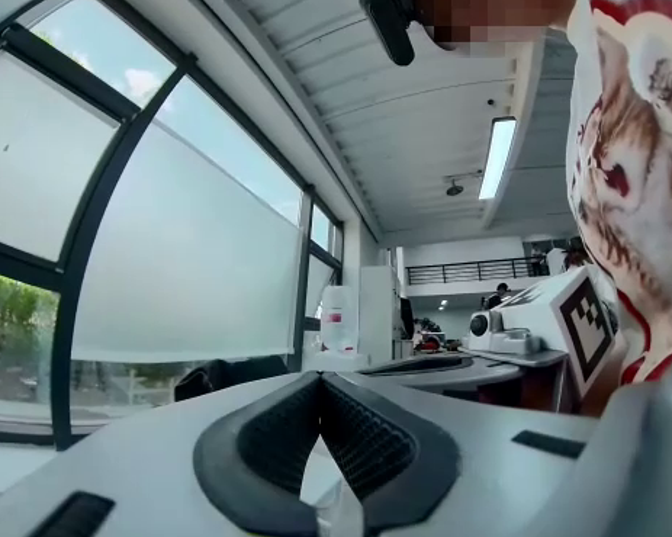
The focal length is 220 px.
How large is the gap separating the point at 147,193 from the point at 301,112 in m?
1.474

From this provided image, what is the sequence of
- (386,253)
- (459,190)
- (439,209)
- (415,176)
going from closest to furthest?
(459,190) → (415,176) → (439,209) → (386,253)

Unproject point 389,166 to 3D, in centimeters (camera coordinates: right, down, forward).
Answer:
(73.9, -137.7, 275.7)

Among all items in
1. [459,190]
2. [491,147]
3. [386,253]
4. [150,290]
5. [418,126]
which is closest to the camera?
[150,290]

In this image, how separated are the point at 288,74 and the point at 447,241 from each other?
4000 mm

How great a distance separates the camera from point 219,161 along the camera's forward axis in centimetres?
137.9

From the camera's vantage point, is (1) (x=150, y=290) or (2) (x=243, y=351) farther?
(2) (x=243, y=351)

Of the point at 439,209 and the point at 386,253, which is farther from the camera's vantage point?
the point at 386,253

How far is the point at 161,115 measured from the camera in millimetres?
912

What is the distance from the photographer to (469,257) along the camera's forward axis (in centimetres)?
440.5

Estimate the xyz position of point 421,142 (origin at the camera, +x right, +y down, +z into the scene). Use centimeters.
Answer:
(104.1, -148.7, 231.7)

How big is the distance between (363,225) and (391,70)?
243.4 centimetres

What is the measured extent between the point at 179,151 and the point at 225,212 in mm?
523

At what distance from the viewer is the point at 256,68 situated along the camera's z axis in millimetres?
1207

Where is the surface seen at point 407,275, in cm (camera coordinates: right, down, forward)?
(156.6, 14.7, 472.4)

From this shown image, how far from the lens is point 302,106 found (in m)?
1.634

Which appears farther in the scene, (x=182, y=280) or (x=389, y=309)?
(x=389, y=309)

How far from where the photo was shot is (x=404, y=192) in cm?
330.8

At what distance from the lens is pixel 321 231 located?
3.098 m

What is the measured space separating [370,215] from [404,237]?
1.115m

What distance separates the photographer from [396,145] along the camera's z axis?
2.391 metres

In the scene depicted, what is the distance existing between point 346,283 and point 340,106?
2.271m

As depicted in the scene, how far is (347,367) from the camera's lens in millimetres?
1421
